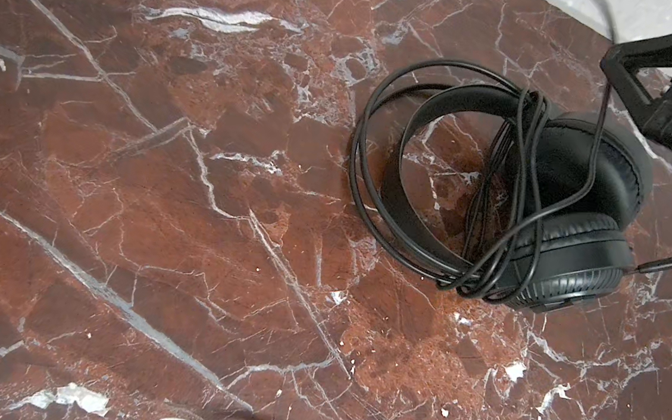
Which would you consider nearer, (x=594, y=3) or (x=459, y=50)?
(x=459, y=50)

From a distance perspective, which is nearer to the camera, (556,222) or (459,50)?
(556,222)

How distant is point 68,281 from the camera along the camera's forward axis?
0.24 meters

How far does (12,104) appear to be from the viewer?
10.04 inches

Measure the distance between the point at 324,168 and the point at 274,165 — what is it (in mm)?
42

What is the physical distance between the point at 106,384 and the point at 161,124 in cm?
17.3

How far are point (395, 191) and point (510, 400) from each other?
0.20m

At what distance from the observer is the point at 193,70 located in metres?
0.31

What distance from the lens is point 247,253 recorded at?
29.3 cm

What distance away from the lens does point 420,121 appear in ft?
1.11

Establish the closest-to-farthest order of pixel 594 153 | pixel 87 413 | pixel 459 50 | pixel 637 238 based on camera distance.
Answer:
pixel 87 413 < pixel 594 153 < pixel 459 50 < pixel 637 238

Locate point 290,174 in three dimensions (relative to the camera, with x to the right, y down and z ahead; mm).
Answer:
(-38, -25, 319)

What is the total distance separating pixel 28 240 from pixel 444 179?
32.6cm

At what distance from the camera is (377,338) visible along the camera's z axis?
0.32m

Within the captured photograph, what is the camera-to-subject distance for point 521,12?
1.499 feet

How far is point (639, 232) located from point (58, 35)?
56.1cm

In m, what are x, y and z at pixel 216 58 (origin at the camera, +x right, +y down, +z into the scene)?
(-0.096, -0.111, 0.317)

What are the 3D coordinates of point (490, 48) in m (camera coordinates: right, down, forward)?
(0.152, -0.150, 0.429)

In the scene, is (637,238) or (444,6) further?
(637,238)

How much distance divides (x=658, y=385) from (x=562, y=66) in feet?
1.03

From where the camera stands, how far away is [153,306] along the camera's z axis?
0.855ft

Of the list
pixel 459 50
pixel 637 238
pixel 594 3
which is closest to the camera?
pixel 459 50

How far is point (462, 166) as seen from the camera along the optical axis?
15.11 inches
